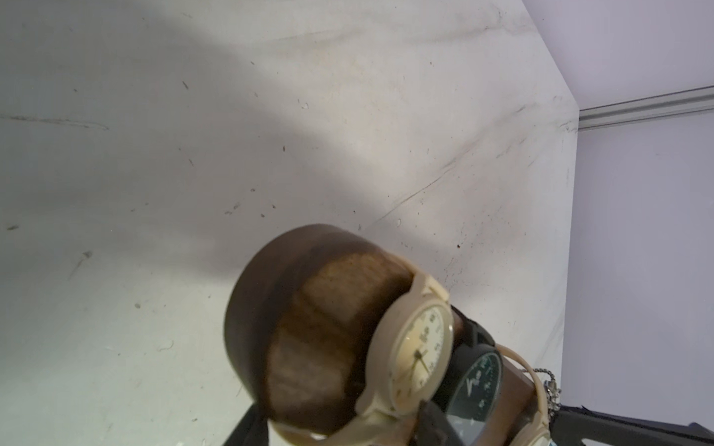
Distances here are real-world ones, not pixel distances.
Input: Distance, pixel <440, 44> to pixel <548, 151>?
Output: 323 millimeters.
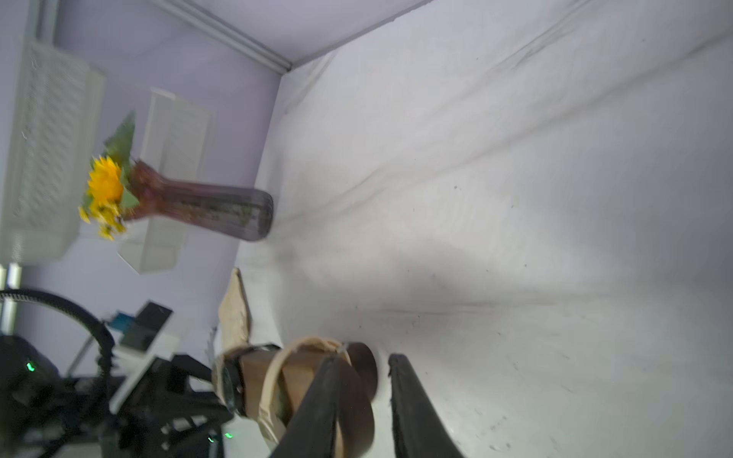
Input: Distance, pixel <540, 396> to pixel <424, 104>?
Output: 208 millimeters.
